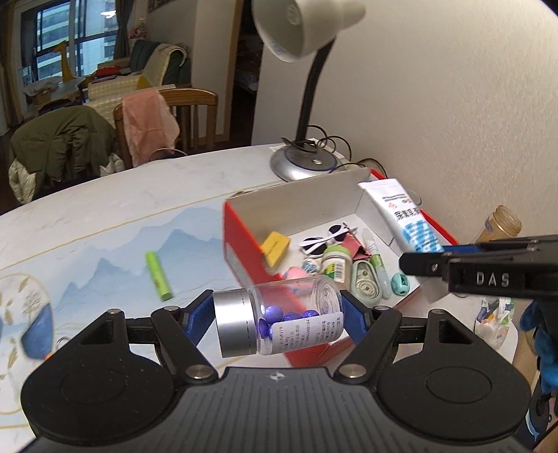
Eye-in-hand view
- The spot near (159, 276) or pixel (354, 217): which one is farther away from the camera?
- Pixel (354, 217).
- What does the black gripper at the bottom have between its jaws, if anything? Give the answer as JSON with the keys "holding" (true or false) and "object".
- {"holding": true, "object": "clear container with a white end and purple things inside"}
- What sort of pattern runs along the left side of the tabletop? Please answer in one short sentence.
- It has a pattern of yellow, rounded flower-like motifs on a pale background.
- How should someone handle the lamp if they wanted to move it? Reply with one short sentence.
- Lift it by its heavy round base while steadying the stem, and mind the cable.
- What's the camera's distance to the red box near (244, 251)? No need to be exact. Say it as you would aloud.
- Thirty-one centimetres.
